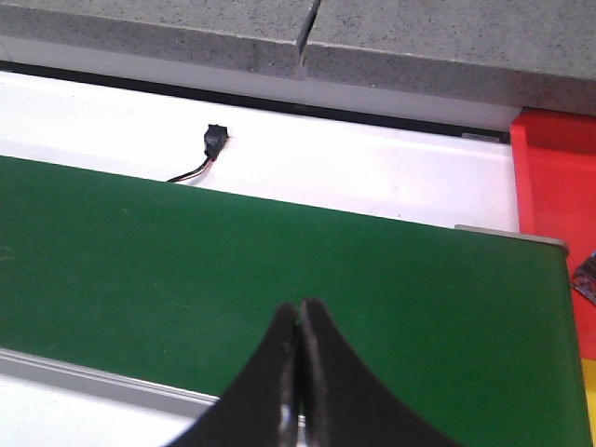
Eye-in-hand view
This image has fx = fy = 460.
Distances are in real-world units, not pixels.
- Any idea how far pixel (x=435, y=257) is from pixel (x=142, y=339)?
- 7.9 inches
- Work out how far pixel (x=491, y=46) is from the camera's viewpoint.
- 16.9 inches
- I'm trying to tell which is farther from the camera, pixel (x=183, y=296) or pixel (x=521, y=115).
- pixel (x=521, y=115)
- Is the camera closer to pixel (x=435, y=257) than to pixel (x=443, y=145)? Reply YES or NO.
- YES
